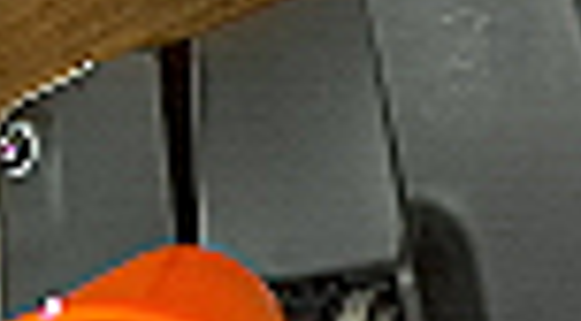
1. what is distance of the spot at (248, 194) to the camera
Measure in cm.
It's 57.8 cm away.
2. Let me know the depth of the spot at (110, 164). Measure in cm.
About 60.7 cm.
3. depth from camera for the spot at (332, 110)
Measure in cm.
55.0 cm from the camera.
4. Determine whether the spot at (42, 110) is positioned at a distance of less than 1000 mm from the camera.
Yes.
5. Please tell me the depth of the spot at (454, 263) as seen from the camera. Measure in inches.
Roughly 17.5 in from the viewpoint.
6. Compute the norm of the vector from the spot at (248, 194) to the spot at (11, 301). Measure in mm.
Straight line: 264 mm.
